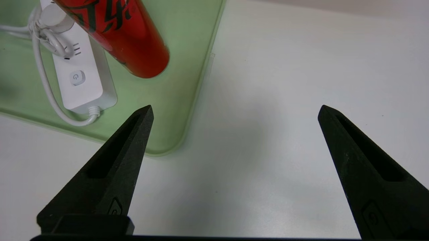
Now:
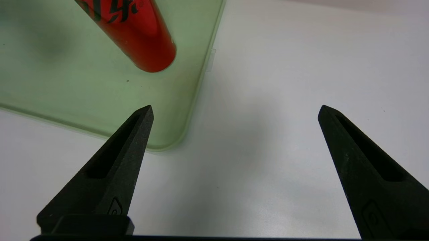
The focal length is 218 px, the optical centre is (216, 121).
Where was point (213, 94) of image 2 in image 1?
[210, 96]
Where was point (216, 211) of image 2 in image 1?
[218, 213]
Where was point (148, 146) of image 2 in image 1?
[148, 150]
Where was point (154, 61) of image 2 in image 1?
[150, 66]
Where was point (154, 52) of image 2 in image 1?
[149, 57]
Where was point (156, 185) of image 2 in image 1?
[158, 190]
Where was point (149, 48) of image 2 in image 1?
[144, 54]
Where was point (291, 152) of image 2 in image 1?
[290, 151]
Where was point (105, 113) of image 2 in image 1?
[104, 120]
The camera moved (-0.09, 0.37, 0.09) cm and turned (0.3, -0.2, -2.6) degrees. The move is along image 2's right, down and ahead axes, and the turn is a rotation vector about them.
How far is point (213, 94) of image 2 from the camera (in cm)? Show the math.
In image 1: (210, 96)
Lens distortion: small
Corrected for the turn = (210, 96) rotated by (-0.3, 0.2, 2.6) degrees = (212, 97)
Parallax in y = 97 - 94 = 3 px, too small to triangulate
Depth by eye ≈ 25.6 cm
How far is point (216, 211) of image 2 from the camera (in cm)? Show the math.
In image 1: (218, 213)
Lens distortion: small
Corrected for the turn = (218, 213) rotated by (-0.3, 0.2, 2.6) degrees = (215, 214)
Parallax in y = 214 - 211 = 3 px, too small to triangulate
Depth by eye ≈ 22.8 cm
